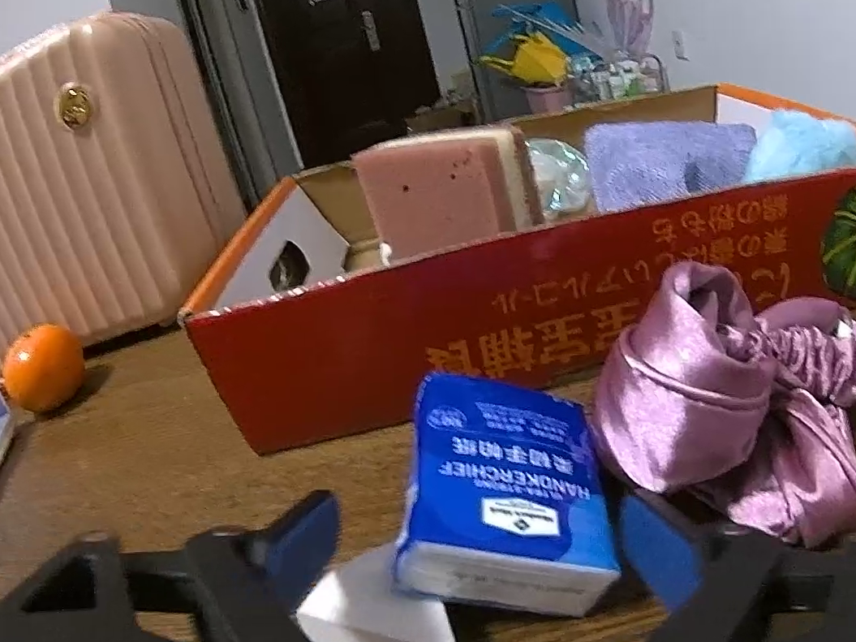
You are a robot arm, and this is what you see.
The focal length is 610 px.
<question>Tell me if the blue handkerchief tissue pack is wider than 10 centimeters. (yes/no)</question>
<answer>no</answer>
<question>How distant is the white wedge sponge at [371, 620] from the purple towel at [656, 157]? I need it in cm.</question>
<answer>22.9 centimeters</answer>
<question>Do you think the blue handkerchief tissue pack or the pink sponge at [440, 198] is closer to the camera?</question>
<answer>the blue handkerchief tissue pack</answer>
